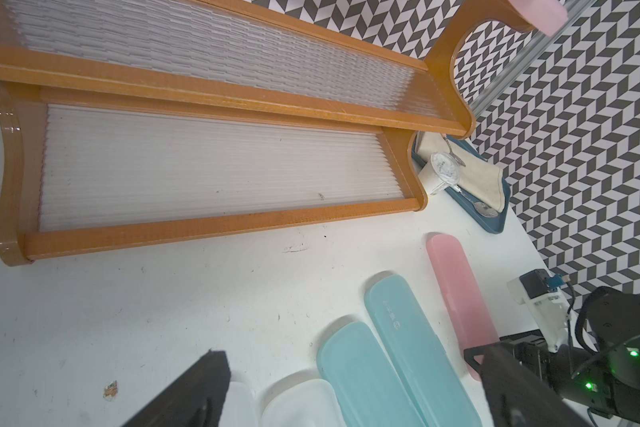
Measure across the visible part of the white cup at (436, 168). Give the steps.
True size ≈ 6.4 cm
Opposite edges: (430, 156), (446, 187)
Size in the image = sqrt((446 - 430)^2 + (187 - 156)^2) = 35 px
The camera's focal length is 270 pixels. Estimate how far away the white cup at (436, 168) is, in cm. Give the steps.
Depth = focal length * true size / size in the image = 270 * 6.4 / 35 = 49.4 cm
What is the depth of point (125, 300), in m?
0.250
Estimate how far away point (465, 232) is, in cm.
54.9
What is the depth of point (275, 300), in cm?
31.4
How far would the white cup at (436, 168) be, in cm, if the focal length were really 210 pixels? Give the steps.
Depth = focal length * true size / size in the image = 210 * 6.4 / 35 = 38.4 cm
